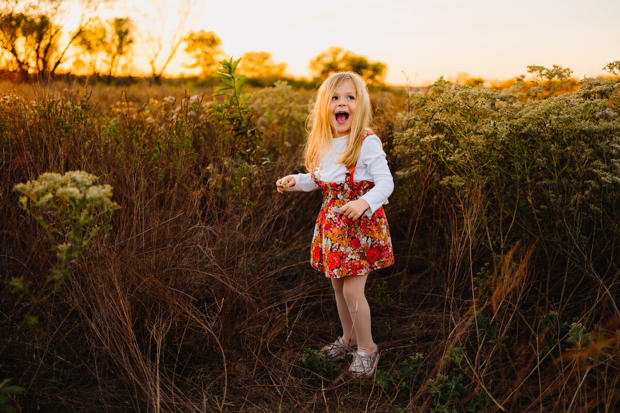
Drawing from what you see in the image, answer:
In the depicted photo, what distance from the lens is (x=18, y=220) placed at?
239 cm

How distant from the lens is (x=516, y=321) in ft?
7.60

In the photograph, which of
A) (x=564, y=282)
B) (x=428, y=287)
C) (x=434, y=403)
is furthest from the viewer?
(x=428, y=287)

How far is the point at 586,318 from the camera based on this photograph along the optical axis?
2.06 m

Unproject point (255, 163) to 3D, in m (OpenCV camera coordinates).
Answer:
(-0.37, -0.29, 2.76)

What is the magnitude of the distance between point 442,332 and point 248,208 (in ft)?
4.49

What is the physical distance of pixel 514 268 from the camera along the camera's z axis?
2.28m

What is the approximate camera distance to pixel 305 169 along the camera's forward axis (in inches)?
147

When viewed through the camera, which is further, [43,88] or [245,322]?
[43,88]

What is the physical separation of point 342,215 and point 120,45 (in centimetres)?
327

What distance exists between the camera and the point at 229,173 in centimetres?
262

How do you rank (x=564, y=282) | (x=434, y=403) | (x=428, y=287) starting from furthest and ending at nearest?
1. (x=428, y=287)
2. (x=564, y=282)
3. (x=434, y=403)

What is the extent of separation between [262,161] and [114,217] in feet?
3.57

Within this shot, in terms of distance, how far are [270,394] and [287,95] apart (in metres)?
3.91

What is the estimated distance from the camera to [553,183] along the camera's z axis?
7.48 ft

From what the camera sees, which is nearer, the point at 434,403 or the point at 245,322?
the point at 434,403

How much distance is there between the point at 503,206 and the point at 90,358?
8.10 feet

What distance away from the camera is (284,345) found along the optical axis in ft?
7.81

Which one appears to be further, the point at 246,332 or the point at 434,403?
the point at 246,332

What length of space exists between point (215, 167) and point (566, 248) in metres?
2.29

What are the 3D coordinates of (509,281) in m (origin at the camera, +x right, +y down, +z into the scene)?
(1.03, 0.39, 2.12)

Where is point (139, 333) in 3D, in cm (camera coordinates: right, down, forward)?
(-89, 66, 214)

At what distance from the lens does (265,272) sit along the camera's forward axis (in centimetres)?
285
